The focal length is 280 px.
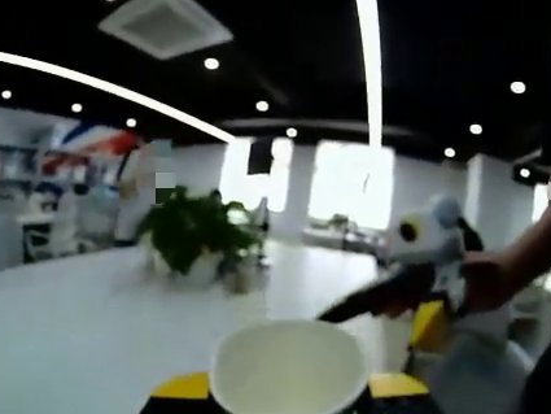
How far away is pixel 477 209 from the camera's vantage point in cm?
388.7

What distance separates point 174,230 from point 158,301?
0.680ft

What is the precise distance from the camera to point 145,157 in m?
1.47

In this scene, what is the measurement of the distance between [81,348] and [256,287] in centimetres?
56.9

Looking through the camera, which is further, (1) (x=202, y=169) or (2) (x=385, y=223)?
(1) (x=202, y=169)

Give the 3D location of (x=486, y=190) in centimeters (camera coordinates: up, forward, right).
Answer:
(47.5, 379.1, 364.6)

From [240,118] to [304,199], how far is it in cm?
203.8

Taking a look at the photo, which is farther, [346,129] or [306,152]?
[306,152]

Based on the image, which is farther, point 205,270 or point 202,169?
point 202,169

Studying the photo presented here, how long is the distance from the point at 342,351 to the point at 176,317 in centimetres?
57.1

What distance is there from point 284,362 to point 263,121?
16.999 feet

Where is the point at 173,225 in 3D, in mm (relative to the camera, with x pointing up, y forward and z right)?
(-45, 751, -292)

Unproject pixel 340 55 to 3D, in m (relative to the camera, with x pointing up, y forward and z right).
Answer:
(1.841, 2.881, 0.737)

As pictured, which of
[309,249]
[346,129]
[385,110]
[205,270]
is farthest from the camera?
[346,129]

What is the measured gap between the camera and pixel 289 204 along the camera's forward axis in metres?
5.60

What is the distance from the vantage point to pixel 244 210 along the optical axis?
0.87 meters

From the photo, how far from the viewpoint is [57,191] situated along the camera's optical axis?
385.2 cm

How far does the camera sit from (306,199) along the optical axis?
18.119 ft

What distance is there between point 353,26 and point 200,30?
57.72 inches

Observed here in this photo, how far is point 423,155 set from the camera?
4933 millimetres

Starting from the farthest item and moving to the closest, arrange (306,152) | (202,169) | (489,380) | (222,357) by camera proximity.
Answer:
(202,169) → (306,152) → (489,380) → (222,357)

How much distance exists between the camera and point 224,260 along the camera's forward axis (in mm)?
848

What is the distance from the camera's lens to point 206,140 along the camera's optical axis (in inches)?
246.45
